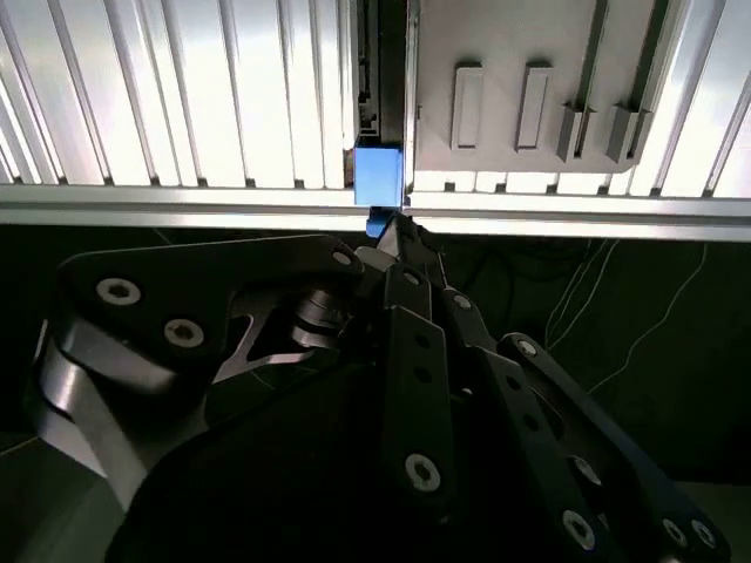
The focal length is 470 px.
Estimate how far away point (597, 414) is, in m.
0.104
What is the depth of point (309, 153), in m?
0.358
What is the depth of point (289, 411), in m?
0.073
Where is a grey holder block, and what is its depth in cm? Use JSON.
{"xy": [631, 126], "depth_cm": 30.4}
